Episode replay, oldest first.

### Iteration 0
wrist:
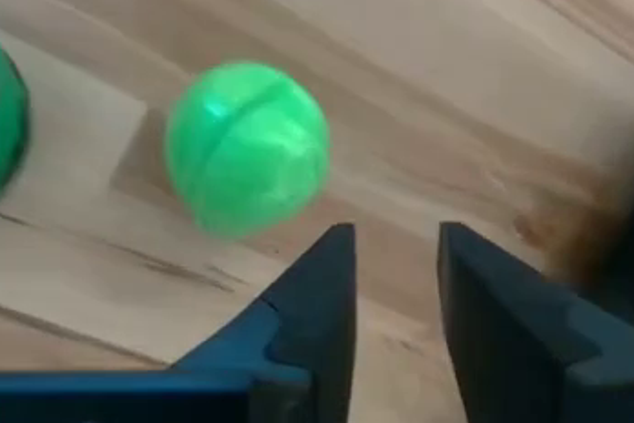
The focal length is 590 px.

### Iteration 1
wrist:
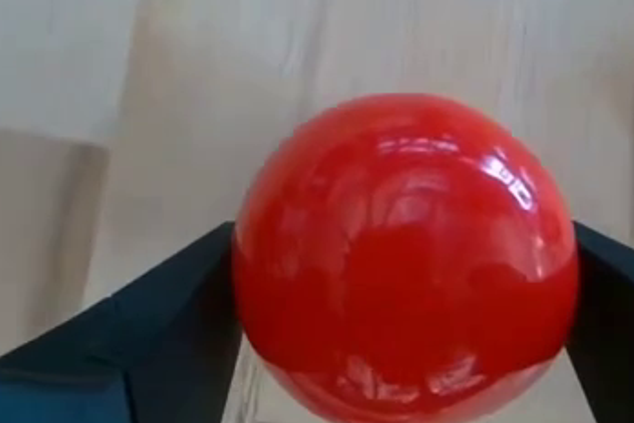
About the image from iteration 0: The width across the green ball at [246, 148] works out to 4.9 centimetres.
